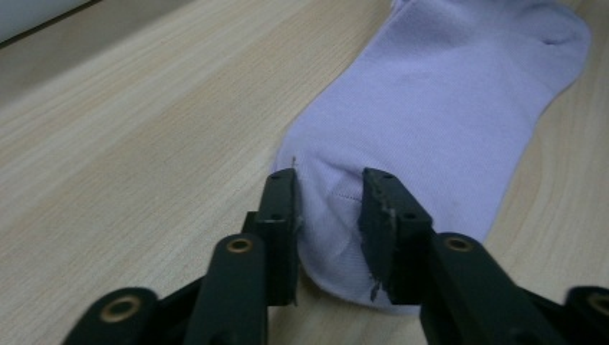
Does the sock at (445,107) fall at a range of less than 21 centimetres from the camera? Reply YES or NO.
YES
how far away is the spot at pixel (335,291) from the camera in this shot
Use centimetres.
about 9.2 centimetres
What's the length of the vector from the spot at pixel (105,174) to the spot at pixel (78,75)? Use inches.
about 2.1 inches
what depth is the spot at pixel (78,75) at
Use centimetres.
about 13.6 centimetres
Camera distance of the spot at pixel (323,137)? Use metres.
about 0.112 metres
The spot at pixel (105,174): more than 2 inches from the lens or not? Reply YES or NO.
YES
